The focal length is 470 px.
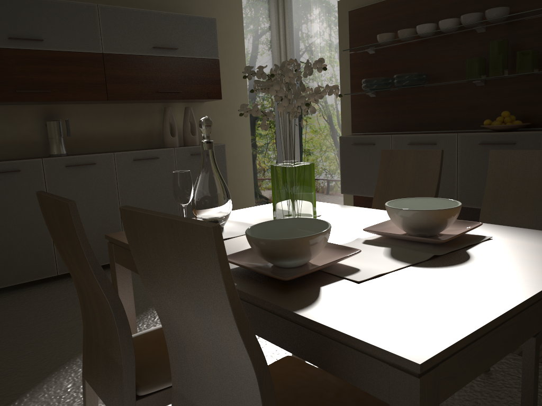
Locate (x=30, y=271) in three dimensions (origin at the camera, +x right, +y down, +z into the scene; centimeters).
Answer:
(-192, 55, 375)

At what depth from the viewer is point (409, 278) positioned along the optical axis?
1.14 metres

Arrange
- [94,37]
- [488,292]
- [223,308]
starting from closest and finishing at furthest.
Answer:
1. [223,308]
2. [488,292]
3. [94,37]

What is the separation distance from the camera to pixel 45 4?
11.9 ft

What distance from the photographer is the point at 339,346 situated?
35.0 inches

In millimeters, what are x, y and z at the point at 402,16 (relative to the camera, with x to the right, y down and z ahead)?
(1179, -1677, 4207)

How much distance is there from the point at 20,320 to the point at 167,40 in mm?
2652

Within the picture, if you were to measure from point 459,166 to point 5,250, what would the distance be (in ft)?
11.7

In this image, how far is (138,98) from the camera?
4170mm

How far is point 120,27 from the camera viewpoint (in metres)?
4.01

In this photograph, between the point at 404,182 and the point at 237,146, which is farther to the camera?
the point at 237,146

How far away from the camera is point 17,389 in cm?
223

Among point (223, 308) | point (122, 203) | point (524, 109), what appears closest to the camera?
point (223, 308)

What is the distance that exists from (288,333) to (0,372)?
2081mm

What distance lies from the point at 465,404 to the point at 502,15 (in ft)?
9.05

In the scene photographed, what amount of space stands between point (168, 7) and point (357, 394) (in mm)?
4363

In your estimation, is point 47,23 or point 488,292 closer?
point 488,292

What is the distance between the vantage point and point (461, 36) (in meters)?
3.82

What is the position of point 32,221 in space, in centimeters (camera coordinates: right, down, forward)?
(-189, 15, 372)

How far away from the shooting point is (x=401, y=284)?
1097 millimetres

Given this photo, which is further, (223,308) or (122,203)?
(122,203)

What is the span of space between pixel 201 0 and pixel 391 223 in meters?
4.05

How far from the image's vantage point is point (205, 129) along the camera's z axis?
5.70 ft
